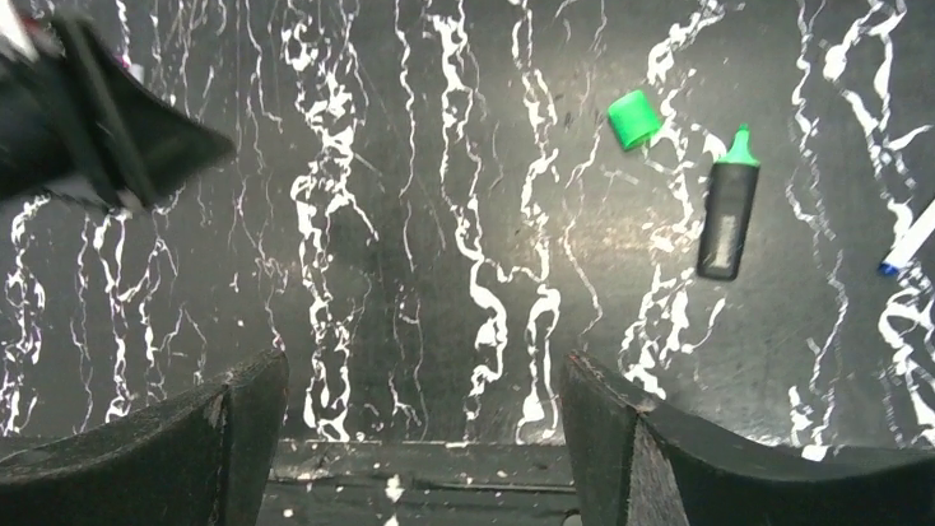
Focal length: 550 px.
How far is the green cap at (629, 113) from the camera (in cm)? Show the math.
True size ~ 3.4 cm
Edge pixels: (620, 98), (645, 140)
Apparent size = sqrt((645 - 620)**2 + (140 - 98)**2) = 49 px
Distance = focal length * true size / apparent size = 550 * 3.4 / 49 = 38.2 cm
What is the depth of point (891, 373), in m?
0.332
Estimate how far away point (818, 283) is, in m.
0.346
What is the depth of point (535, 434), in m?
0.390
